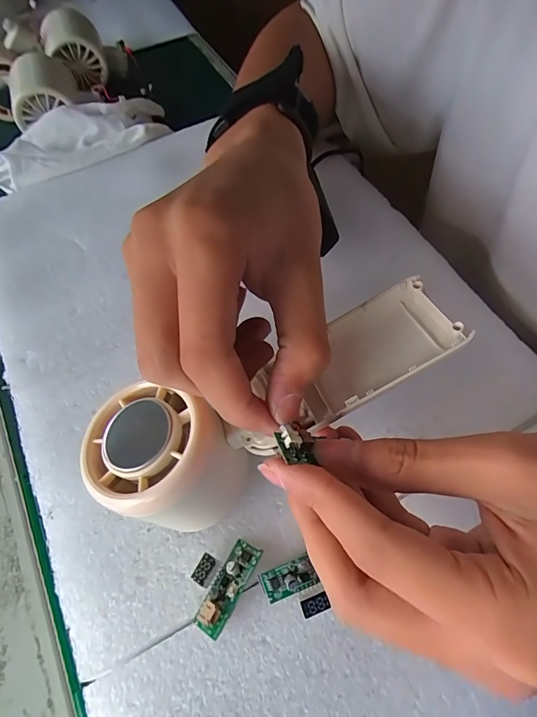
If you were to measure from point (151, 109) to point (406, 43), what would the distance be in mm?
241

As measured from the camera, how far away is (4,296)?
0.895 feet

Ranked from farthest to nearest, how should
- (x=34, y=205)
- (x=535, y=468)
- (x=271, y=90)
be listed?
(x=34, y=205), (x=271, y=90), (x=535, y=468)

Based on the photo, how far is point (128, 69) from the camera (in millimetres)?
434

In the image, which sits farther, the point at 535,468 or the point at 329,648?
the point at 329,648

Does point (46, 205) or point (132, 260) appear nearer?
point (132, 260)

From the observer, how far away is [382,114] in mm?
309

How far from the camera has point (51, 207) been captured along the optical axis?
0.31 m

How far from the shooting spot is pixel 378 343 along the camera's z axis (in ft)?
0.64

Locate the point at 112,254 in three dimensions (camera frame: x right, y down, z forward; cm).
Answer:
(-10.7, -7.1, 28.3)

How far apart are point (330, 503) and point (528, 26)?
9.37 inches

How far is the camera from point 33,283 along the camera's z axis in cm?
27.8

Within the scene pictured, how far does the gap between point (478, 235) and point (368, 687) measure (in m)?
0.26

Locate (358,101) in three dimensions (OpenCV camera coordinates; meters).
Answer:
(0.067, -0.189, 0.305)

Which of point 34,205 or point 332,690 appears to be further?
point 34,205

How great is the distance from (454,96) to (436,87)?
0.052ft

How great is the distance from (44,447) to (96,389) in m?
0.04

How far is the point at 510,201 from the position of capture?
241 mm

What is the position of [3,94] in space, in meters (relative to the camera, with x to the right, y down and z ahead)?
(-0.263, -0.261, 0.410)

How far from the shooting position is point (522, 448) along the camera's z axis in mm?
132

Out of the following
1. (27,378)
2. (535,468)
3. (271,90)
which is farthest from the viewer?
(27,378)

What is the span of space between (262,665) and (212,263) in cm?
16.4

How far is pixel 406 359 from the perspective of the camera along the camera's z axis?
0.19 meters
